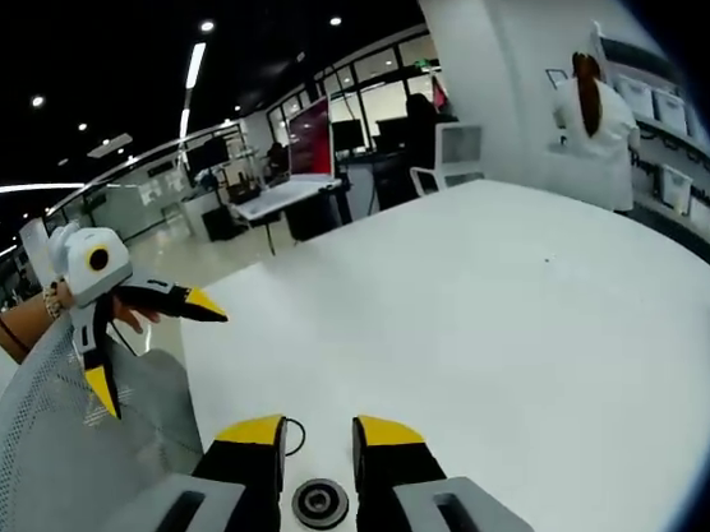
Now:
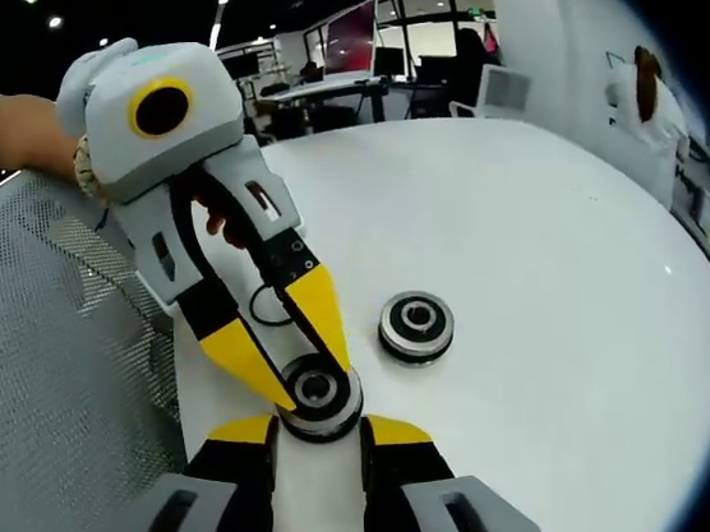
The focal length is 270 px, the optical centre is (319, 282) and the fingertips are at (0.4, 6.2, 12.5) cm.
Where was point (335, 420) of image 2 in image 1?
[332, 516]
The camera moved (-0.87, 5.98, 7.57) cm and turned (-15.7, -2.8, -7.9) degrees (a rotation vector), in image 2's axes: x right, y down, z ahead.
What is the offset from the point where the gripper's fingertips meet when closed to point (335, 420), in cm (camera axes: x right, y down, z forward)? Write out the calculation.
Same point in image 1: (332, 516)
Lens distortion: too large to triangulate
Estimated depth ~ 10.8 cm
Right of the camera ~ 0.7 cm
Down from the camera ~ 6.1 cm
Offset = (right, down, depth) - fingertips = (0.7, 6.1, 10.8) - (0.4, 6.2, 12.5) = (0.3, -0.1, -1.7) cm
Between the fingers? yes
